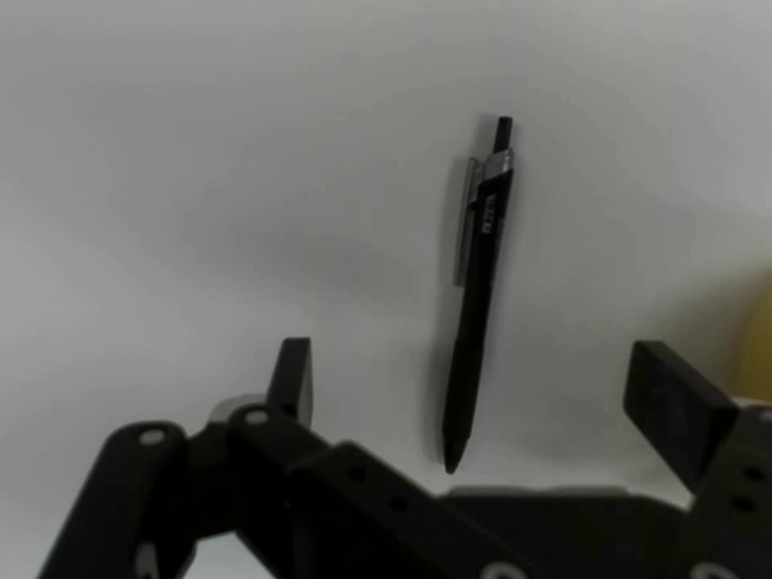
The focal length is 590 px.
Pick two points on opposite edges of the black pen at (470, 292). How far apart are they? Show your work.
Physical size ~ 13.3 cm
Edge pixels: (444, 452), (499, 119)
Apparent size = sqrt((499 - 444)**2 + (452 - 119)**2) = 338 px
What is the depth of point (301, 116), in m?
0.200
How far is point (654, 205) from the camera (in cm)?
20.6
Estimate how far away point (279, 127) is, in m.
0.202
